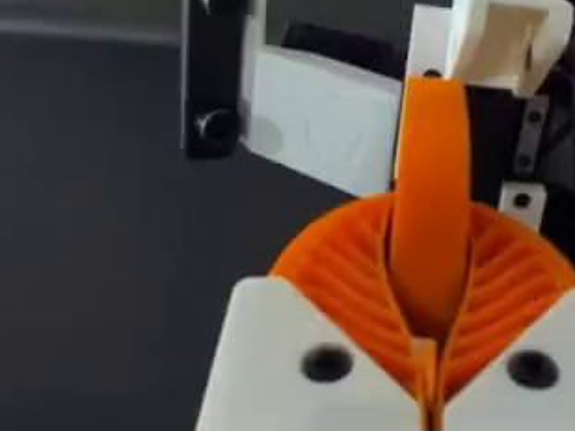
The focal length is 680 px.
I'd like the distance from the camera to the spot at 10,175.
8.9 ft

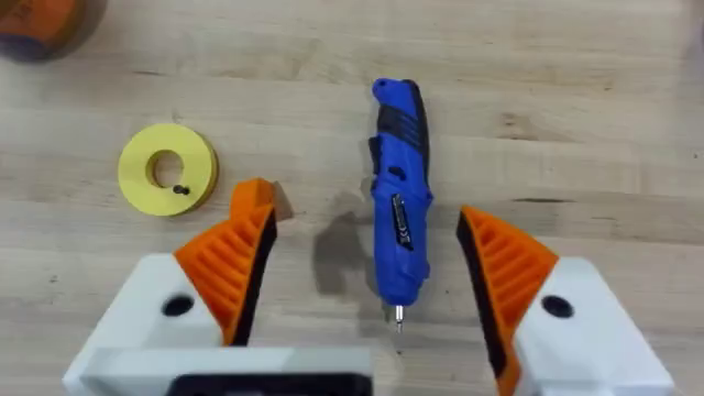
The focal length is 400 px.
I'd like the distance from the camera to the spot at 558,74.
1.3 ft

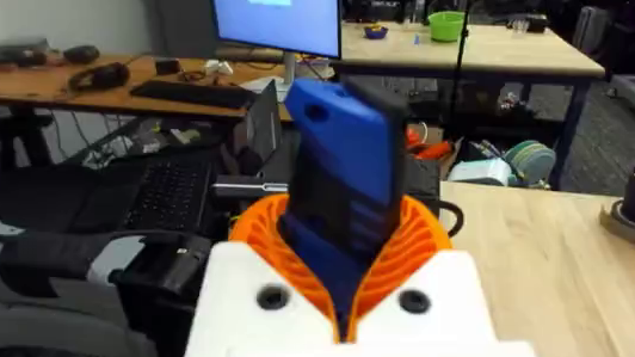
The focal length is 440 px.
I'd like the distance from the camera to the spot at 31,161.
6.8 ft

